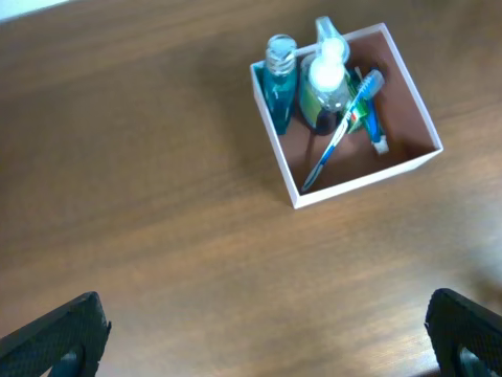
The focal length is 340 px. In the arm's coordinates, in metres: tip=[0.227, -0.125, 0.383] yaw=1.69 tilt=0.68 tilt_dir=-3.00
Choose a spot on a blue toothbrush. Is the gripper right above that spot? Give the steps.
Blue toothbrush: at (372, 82)
Going straight down, the gripper lands at: (274, 276)
Error right in the image ≈ 0.131 m
Error up in the image ≈ 0.256 m
Image right, in the arm's axes = (cos(yaw), sin(yaw)) = (cos(1.69), sin(1.69)) = (-0.119, 0.993)
Image up, in the arm's axes = (-sin(yaw), cos(yaw)) = (-0.993, -0.119)
Move = error right · image right + error up · image up = 0.131 · (-0.119, 0.993) + 0.256 · (-0.993, -0.119) = (-0.270, 0.100) m
Target = tip + move = (0.227, -0.125) + (-0.270, 0.100) = (-0.043, -0.025) m
Distance to move = √((-0.270)² + 0.100²) = 0.288 m
Lined up (within 0.02 m)? 0.288 ≥ 0.02, so no
